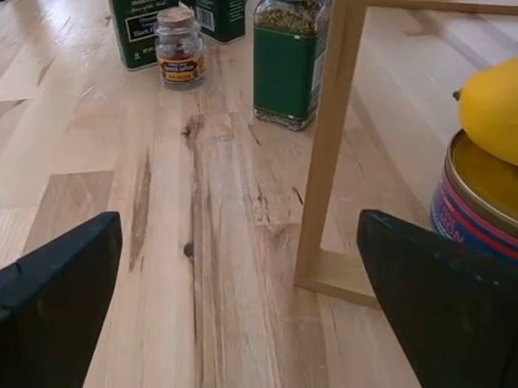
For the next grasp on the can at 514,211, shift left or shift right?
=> right
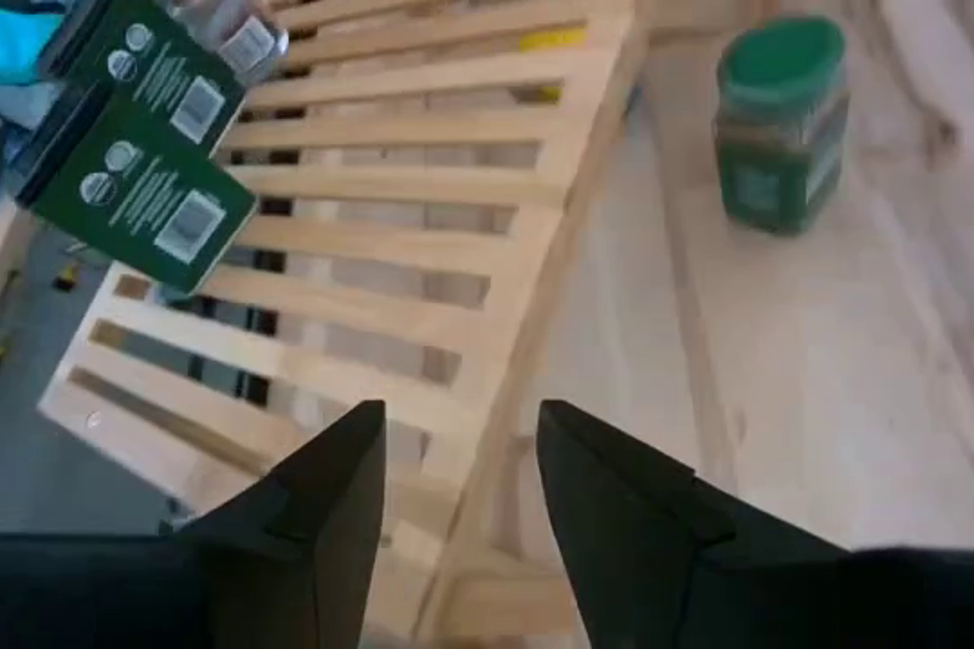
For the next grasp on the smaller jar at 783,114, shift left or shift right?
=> right
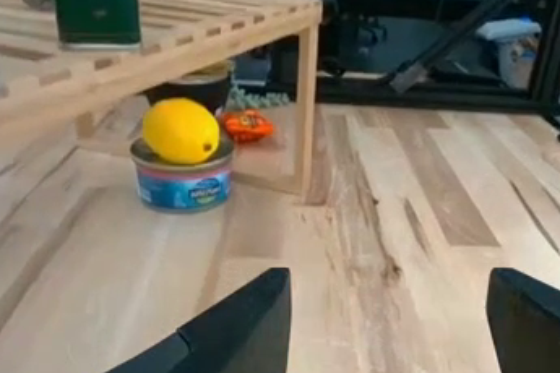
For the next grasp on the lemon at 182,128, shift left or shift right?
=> left
